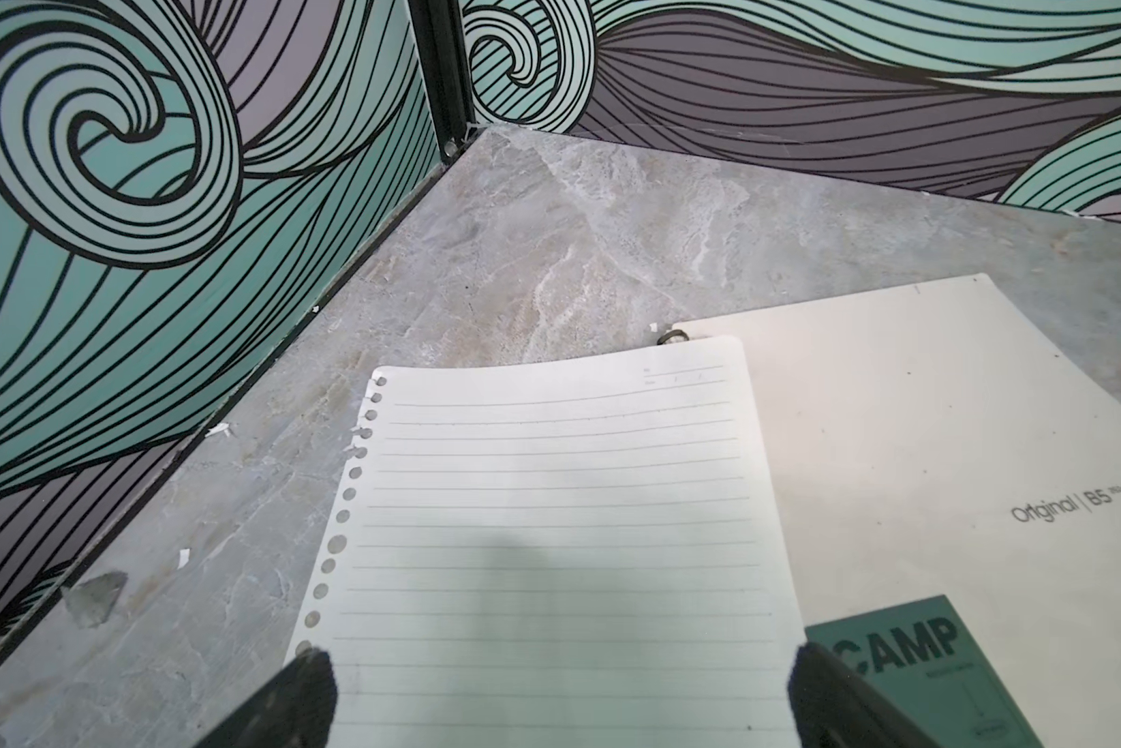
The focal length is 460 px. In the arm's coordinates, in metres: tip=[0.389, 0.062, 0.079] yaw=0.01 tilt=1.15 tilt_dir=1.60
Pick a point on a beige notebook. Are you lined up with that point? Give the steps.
Beige notebook: at (941, 422)
Spot straight below the gripper: (568, 709)
Offset right in the picture ≈ 0.170 m
Offset up in the picture ≈ 0.101 m
Picture right, in the arm's axes = (cos(yaw), sin(yaw)) = (cos(0.01), sin(0.01)) = (1.000, 0.010)
Picture up, in the arm's axes = (-sin(yaw), cos(yaw)) = (-0.010, 1.000)
Move = offset right × picture right + offset up × picture up = 0.170 × (1.000, 0.010) + 0.101 × (-0.010, 1.000) = (0.169, 0.103) m
Goal = tip + move = (0.389, 0.062) + (0.169, 0.103) = (0.558, 0.165) m
Length of the move = √(0.169² + 0.103²) = 0.198 m
Lined up (within 0.02 m)? 0.198 ≥ 0.02, so no
